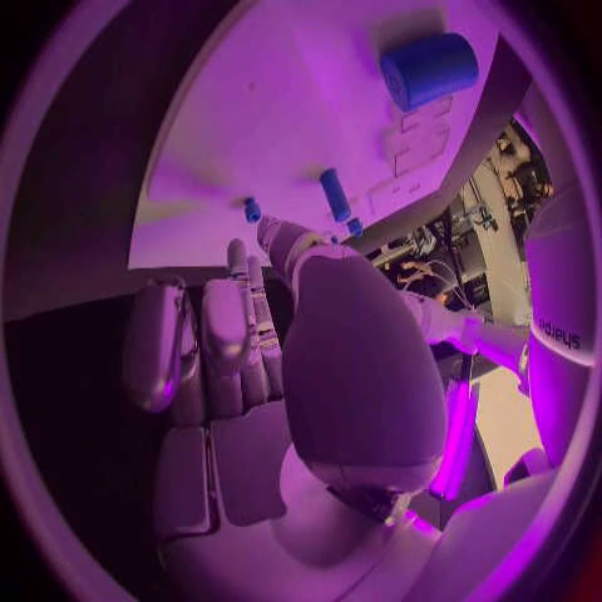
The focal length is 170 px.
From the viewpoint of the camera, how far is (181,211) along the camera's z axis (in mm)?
114

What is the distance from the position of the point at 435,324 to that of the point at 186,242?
57.1 cm

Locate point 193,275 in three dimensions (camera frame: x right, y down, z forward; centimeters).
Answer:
(-16.5, -3.1, 24.0)

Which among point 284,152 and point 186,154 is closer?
point 186,154

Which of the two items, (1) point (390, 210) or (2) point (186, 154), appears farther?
(1) point (390, 210)

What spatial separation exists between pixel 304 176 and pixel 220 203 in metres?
0.077

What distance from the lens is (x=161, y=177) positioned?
0.079m

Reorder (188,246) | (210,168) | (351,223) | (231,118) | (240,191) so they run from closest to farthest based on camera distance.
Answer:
(231,118) → (210,168) → (240,191) → (188,246) → (351,223)

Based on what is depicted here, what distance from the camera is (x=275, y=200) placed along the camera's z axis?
15.6 centimetres

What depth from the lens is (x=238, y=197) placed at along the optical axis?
0.133 meters

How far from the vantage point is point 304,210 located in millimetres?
196

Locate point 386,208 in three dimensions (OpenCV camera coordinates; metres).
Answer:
(0.175, -0.143, 0.288)

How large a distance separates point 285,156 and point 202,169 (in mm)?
61

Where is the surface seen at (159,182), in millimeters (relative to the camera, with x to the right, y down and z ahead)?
(-92, -63, 81)

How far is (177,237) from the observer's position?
143mm

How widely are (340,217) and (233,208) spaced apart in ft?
0.319

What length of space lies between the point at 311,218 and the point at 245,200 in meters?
0.111

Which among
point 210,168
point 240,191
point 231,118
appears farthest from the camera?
point 240,191

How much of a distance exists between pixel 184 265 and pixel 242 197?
133 millimetres

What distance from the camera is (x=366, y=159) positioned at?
0.144m

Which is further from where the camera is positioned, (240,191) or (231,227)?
(231,227)

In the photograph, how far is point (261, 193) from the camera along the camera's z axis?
0.459 feet

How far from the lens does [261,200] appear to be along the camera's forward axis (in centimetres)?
14.8
